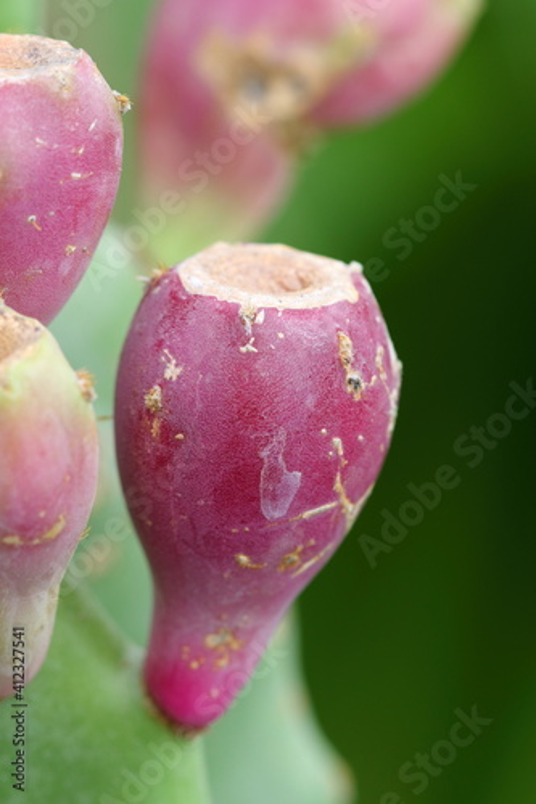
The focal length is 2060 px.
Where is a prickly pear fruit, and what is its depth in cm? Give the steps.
Location: (247, 452)
Edges: (189, 727), (285, 250)
Apparent size = sqrt((285 - 189)^2 + (727 - 250)^2) = 487 px
Real size ≈ 6.3 cm
Distance = focal length * real size / apparent size = 2060 * 6.3 / 487 = 26.6 cm
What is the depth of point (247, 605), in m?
0.29
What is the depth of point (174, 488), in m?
0.27
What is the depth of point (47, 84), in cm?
24.3
